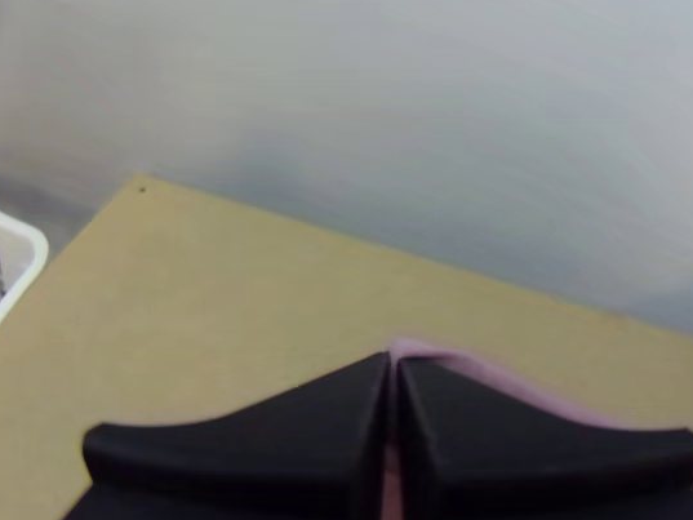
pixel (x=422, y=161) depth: 47.1 centimetres.
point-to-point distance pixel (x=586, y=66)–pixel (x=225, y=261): 40.7 centimetres.
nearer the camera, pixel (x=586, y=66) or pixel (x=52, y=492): Pixel (x=52, y=492).
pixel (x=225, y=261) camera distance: 41.3 centimetres.
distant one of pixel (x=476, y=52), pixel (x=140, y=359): Pixel (x=476, y=52).
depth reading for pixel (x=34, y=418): 24.8 centimetres.
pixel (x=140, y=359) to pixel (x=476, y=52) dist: 40.6 centimetres.
